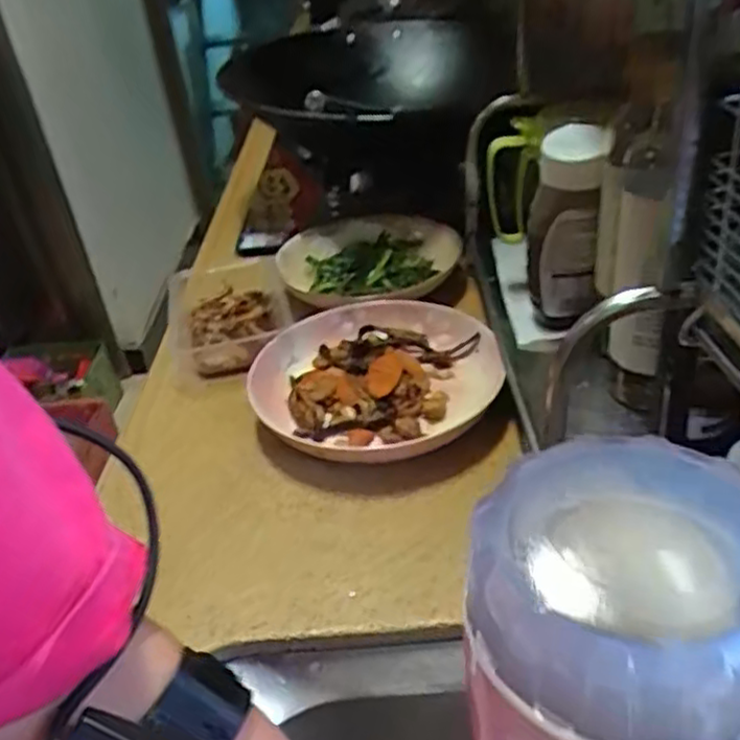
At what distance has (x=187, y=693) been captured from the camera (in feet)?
0.989

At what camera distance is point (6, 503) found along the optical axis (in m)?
0.257

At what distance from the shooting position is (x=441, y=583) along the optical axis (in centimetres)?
47.9

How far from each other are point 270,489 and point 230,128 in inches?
97.97

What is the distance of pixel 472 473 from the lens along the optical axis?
0.541 m

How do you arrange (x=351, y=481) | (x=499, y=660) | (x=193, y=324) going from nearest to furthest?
(x=499, y=660) < (x=351, y=481) < (x=193, y=324)

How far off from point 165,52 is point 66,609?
2.411 m

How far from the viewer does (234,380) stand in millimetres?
655

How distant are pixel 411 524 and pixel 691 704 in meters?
0.404

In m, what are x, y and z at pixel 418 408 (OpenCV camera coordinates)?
(0.039, 0.031, 0.593)

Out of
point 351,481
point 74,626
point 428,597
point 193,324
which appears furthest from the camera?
point 193,324

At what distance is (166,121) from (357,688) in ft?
7.217

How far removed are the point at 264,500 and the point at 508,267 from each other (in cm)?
33.9

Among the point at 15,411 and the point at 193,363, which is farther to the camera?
the point at 193,363

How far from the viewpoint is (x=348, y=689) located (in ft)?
1.498

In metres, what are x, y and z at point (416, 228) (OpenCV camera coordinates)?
(0.052, -0.157, 0.821)

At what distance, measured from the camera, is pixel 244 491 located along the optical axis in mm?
556

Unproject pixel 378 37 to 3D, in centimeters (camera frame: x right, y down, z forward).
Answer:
(1.3, -49.7, 110.1)

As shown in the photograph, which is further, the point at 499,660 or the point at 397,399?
the point at 397,399

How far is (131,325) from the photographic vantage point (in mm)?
1915

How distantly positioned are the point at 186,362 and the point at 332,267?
194 millimetres

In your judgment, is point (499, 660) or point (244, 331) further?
point (244, 331)

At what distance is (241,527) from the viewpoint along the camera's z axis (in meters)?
0.528
